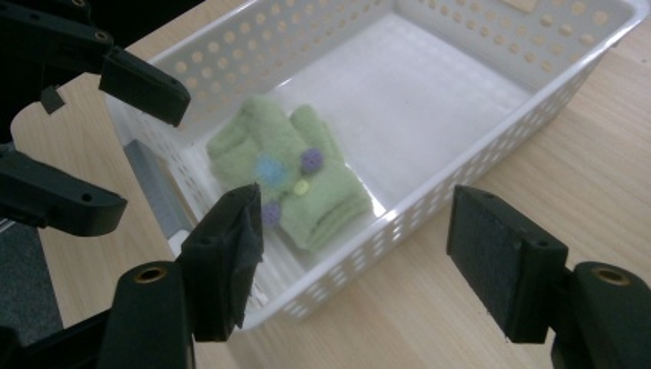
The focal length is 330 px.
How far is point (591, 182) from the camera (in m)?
0.23
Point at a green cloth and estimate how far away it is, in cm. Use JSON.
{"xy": [258, 148], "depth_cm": 22.7}
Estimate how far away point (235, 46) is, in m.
0.27
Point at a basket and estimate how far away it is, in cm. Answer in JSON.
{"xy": [435, 79], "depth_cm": 29.1}
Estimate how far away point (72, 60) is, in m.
0.15
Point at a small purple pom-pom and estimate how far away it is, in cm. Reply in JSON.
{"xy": [310, 157], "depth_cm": 21.7}
